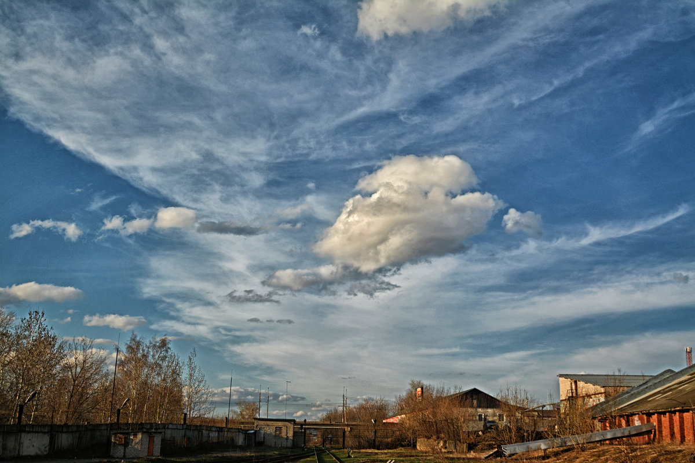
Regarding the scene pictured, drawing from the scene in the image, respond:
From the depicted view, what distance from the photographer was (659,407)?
2134 centimetres

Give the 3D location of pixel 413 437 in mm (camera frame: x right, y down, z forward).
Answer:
(7052, 21957, 54656)

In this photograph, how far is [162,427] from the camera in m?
37.8

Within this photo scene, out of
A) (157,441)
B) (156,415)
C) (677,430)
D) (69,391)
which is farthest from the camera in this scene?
(156,415)

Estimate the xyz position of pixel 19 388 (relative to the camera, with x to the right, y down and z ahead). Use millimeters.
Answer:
(-22881, 10945, 35906)

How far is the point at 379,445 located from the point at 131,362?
101 feet

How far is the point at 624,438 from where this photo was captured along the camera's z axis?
22.1 meters

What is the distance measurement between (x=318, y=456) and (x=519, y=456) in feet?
75.6

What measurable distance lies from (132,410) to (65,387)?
8.33 m

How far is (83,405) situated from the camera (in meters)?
47.0

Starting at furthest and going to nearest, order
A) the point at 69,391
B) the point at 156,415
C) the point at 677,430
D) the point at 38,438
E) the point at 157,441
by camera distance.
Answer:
1. the point at 156,415
2. the point at 69,391
3. the point at 157,441
4. the point at 38,438
5. the point at 677,430

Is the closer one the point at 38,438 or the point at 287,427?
the point at 38,438

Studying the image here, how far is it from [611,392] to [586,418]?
60.2 ft

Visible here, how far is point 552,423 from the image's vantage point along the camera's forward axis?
119 ft

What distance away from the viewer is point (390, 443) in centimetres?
5769

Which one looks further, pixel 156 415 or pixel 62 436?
pixel 156 415

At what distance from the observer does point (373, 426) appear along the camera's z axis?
62.4 metres

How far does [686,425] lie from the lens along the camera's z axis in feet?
63.4

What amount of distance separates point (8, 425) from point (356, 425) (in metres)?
59.9

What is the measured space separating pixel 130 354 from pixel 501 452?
50.4m

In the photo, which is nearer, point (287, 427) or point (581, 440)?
point (581, 440)

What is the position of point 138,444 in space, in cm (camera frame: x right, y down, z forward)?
(-1395, 1418, 3425)

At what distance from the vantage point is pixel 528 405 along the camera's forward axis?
1412 inches
